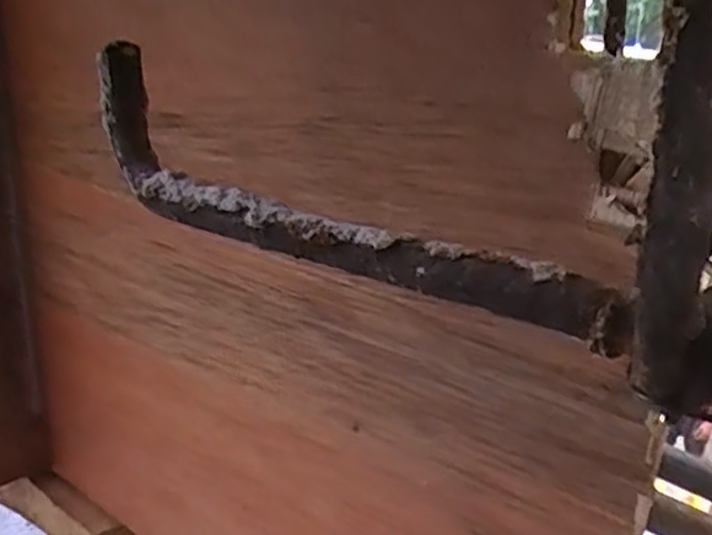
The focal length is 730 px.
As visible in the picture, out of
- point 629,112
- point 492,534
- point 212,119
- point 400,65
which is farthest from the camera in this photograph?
point 212,119

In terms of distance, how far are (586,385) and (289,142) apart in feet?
0.382

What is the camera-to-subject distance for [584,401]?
0.187 m

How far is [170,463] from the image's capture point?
1.049 ft

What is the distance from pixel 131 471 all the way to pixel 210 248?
142mm

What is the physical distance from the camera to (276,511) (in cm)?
27.8

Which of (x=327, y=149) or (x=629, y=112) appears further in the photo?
(x=327, y=149)

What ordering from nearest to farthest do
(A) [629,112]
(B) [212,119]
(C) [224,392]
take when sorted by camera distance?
(A) [629,112] < (B) [212,119] < (C) [224,392]

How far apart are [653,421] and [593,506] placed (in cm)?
3.0

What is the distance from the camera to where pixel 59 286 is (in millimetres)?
345

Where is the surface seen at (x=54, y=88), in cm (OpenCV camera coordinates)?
(-11.3, -6.7, 27.4)

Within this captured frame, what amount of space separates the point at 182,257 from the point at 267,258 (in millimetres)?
46

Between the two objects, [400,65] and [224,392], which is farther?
[224,392]

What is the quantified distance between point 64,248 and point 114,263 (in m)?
0.033

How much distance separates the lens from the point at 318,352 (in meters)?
0.245

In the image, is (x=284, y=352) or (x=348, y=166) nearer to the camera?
(x=348, y=166)

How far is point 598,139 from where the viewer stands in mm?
169

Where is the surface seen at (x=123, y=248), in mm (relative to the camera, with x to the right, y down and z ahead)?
(-97, -8, 304)

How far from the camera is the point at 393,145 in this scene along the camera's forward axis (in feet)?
0.670

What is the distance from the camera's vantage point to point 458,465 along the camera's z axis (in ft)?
0.718

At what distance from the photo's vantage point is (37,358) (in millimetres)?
380

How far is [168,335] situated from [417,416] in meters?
0.121

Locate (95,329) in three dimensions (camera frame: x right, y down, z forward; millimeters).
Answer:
(-120, 29, 336)
